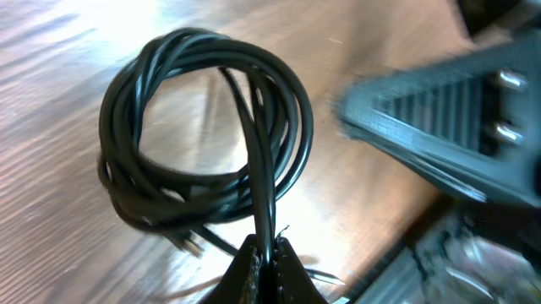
Question: Measure the spot at (525,61) to the spot at (52,29), straight line. Give it in cm. Tell me briefly.
Answer: It comes to 22.8 cm.

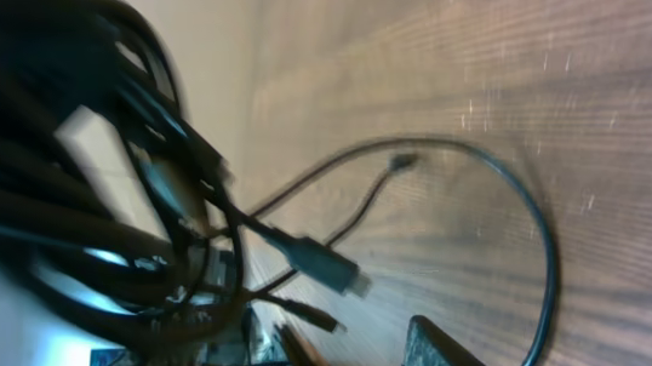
Question: Measure the spot at (261,179) to the spot at (90,161), straight line. Give it in cm. Tell me briefly.
Answer: It comes to 36.9 cm.

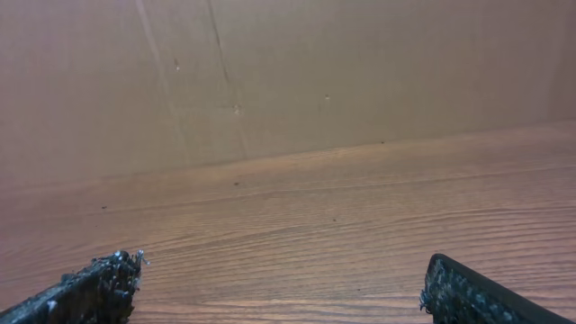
Question: Measure the spot at (301,186) to the spot at (50,138), straight line. Give it in cm. Tell me briefly.
Answer: It comes to 62.7 cm.

